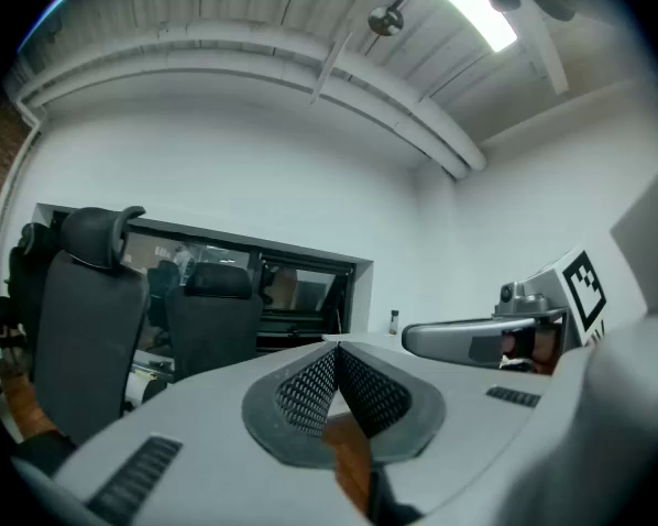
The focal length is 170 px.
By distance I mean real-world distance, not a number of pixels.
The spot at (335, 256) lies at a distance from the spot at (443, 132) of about 148.5 centimeters.
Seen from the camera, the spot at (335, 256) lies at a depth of 139.0 centimeters.
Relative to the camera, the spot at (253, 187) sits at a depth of 102.9 centimeters.
